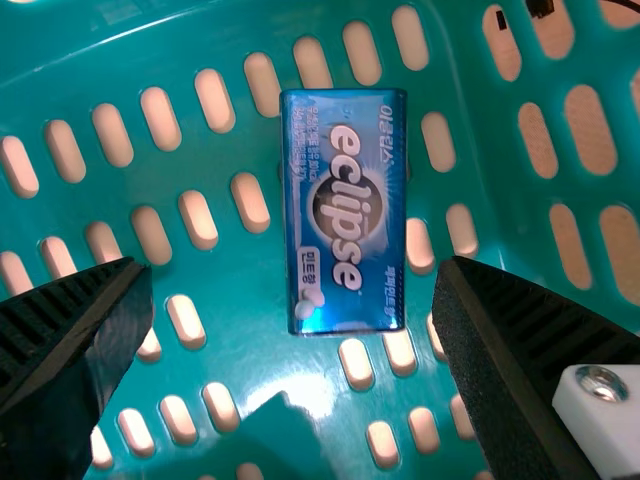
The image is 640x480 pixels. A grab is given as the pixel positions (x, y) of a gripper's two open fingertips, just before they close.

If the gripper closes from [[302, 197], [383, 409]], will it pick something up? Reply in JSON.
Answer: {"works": false, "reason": "finger_hits_object"}

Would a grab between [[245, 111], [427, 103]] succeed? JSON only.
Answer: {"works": true}

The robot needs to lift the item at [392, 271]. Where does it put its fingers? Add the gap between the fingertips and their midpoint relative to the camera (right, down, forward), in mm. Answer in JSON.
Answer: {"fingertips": [[252, 211], [425, 208]], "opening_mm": 61, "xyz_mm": [7, -8, 137]}

